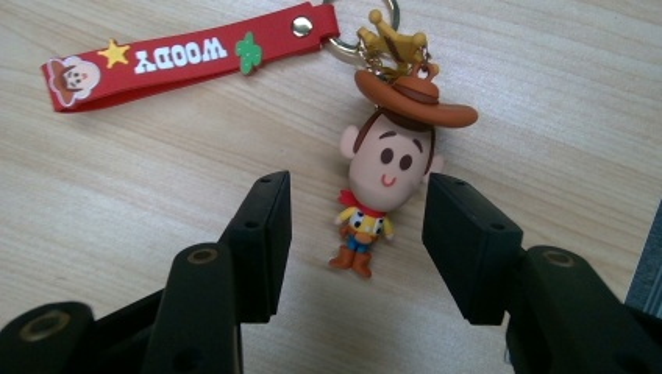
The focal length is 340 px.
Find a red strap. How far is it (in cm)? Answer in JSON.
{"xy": [102, 78], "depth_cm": 11.8}
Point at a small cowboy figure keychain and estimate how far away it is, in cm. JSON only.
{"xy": [389, 148], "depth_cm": 11.1}
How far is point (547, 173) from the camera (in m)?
0.13
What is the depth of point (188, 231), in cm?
13.4
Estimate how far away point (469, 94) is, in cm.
13.0
